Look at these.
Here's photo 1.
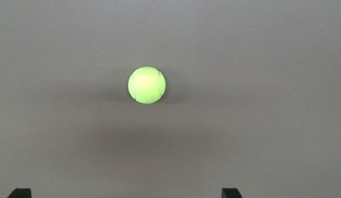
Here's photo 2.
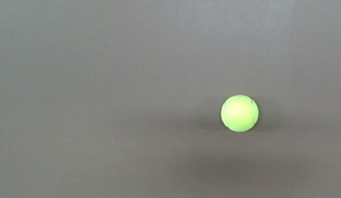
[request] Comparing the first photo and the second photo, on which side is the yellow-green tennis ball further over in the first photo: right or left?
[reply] left
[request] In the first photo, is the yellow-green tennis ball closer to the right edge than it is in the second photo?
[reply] no
